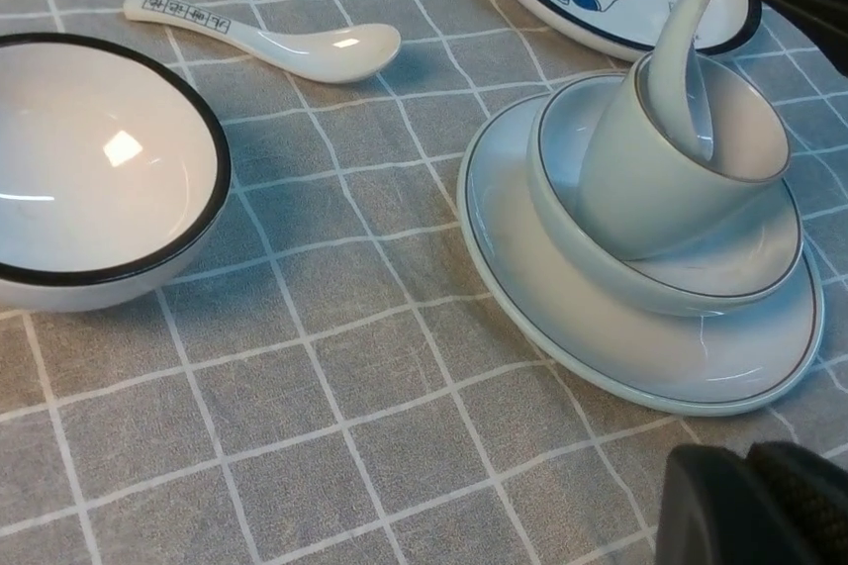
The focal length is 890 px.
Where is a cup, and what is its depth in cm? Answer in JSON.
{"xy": [657, 196], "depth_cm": 35.7}
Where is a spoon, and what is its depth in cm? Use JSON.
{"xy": [344, 54], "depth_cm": 42.6}
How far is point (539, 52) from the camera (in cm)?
50.1
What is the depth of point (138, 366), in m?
0.326
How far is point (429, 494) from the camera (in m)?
0.332
